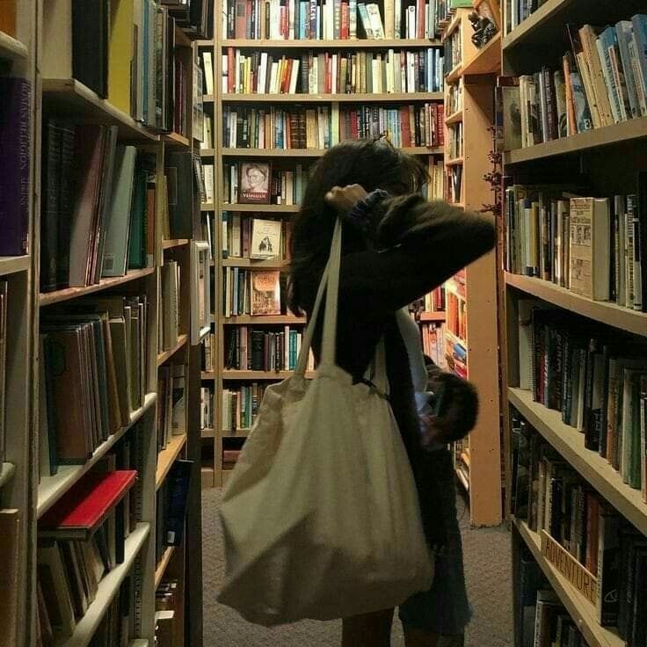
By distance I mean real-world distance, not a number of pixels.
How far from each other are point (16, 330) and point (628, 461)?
1.00m

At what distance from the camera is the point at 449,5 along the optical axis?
140 inches

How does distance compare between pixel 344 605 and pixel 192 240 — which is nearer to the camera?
pixel 344 605

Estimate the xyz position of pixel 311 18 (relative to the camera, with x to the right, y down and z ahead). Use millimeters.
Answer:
(-61, -1571, 3967)

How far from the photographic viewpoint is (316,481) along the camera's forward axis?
1.17 m

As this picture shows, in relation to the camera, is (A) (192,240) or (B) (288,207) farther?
(B) (288,207)

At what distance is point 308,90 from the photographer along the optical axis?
3996 mm

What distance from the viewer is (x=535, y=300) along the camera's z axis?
2.08 m

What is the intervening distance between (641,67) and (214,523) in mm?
2743

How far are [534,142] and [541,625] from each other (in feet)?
3.86

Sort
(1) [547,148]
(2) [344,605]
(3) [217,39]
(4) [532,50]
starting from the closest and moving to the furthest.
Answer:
(2) [344,605]
(1) [547,148]
(4) [532,50]
(3) [217,39]

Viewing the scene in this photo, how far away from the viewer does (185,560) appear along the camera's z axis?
231cm

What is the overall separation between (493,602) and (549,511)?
3.35 ft

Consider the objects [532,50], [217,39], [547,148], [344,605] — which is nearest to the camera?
[344,605]

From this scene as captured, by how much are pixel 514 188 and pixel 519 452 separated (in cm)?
69

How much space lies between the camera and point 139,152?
5.77 ft

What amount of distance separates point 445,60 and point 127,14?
2809mm

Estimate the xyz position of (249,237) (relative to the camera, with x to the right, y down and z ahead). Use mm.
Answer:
(-389, -449, 4039)

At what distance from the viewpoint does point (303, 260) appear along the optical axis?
1.40 metres

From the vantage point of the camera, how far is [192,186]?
7.18 feet

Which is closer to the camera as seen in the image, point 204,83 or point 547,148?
point 547,148

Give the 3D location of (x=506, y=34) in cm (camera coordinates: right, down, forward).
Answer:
(48, -76, 202)

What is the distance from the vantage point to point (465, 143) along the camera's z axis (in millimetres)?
3338
